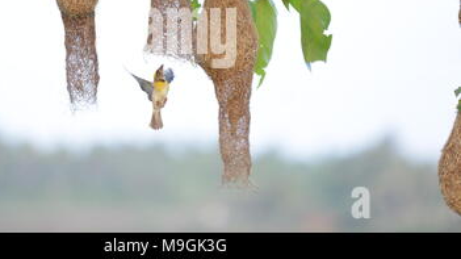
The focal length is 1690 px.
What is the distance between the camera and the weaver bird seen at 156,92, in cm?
356.5 centimetres
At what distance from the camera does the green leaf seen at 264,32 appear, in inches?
159.7 inches
